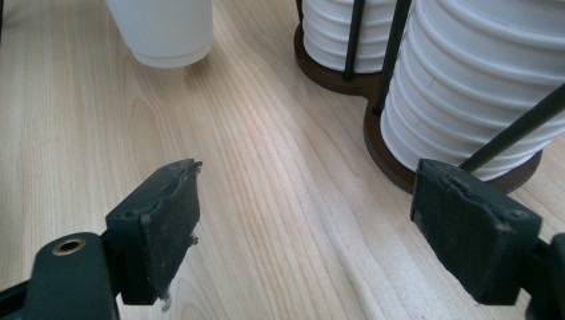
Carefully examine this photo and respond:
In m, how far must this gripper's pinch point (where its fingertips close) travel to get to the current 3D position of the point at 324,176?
0.085

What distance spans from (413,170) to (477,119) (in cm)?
6.0

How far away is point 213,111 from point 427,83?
6.16 inches

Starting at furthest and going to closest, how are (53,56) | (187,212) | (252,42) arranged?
(53,56)
(252,42)
(187,212)

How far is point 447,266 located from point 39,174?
0.894 feet

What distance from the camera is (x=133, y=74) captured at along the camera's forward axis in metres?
0.261

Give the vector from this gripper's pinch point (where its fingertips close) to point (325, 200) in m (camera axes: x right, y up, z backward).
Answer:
(0.019, -0.020, -0.074)

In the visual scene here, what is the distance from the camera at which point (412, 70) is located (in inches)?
5.41

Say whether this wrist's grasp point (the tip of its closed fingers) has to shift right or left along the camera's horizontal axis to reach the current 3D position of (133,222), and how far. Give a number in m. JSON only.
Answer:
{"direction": "left", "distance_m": 0.042}

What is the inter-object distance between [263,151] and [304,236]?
2.66 inches

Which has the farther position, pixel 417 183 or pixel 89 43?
pixel 89 43

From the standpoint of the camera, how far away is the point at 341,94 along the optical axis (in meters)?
0.225

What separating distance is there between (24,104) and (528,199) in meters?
0.397

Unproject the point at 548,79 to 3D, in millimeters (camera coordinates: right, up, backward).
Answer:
(91, 27, -98)

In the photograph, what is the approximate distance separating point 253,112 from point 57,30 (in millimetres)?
252

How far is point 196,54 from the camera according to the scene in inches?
8.46

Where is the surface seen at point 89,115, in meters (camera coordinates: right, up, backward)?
(-0.163, 0.038, -0.244)

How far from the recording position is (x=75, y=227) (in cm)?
19.7

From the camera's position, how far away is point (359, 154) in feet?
0.655

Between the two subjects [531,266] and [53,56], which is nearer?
[531,266]

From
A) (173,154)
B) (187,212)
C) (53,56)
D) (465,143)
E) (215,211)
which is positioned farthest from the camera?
(53,56)

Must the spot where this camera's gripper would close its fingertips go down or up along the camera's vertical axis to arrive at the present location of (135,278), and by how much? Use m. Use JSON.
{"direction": "down", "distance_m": 0.021}

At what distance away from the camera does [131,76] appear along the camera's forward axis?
0.260 meters

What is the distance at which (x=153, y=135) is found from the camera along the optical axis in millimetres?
226

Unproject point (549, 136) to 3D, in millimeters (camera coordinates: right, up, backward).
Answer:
(116, 10, -125)

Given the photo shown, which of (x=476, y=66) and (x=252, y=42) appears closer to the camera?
(x=476, y=66)

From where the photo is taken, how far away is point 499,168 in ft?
0.494
